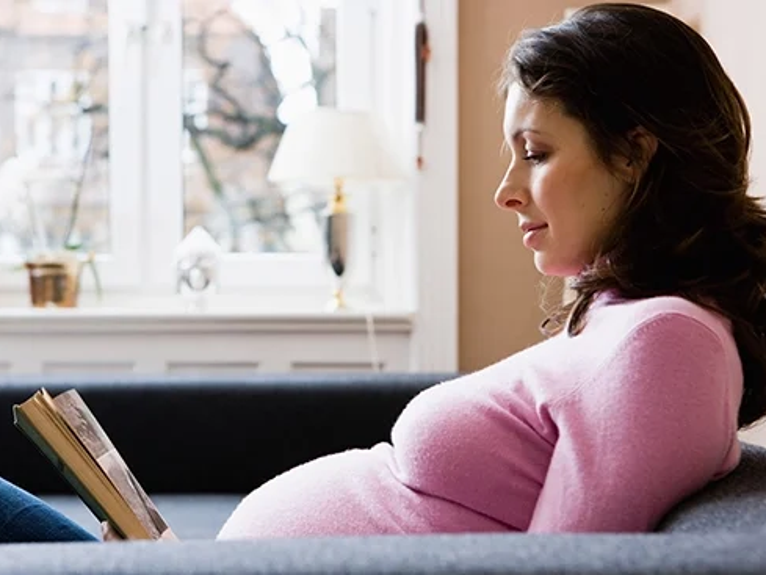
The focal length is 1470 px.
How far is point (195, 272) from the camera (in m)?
3.61
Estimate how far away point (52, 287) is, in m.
3.65
